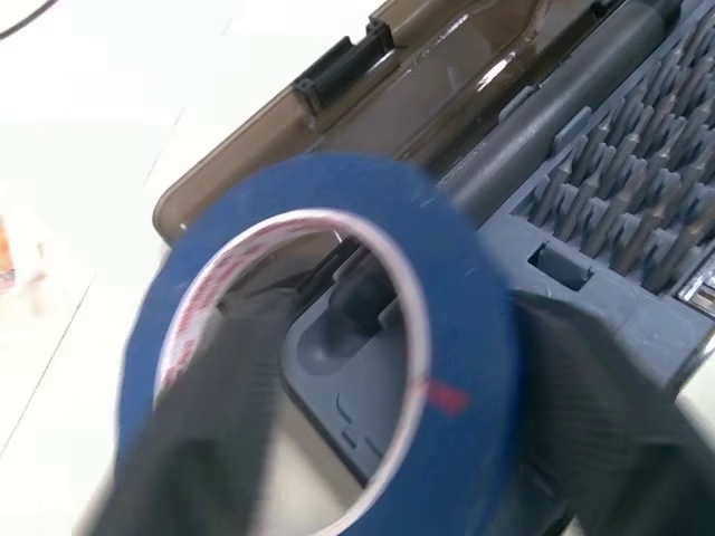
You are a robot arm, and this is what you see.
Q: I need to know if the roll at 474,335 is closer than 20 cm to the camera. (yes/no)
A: yes
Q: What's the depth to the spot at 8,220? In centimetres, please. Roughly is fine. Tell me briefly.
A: Along the camera's viewing axis, the spot at 8,220 is 19 cm out.
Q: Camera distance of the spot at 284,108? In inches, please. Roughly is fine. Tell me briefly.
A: From where the picture was taken, the spot at 284,108 is about 7 in away.
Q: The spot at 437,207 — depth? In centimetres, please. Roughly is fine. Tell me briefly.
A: The spot at 437,207 lies at roughly 10 cm from the camera.
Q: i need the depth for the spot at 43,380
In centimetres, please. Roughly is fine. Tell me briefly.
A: The spot at 43,380 appears at a camera distance of 16 cm.
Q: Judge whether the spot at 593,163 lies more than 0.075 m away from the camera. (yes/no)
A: yes
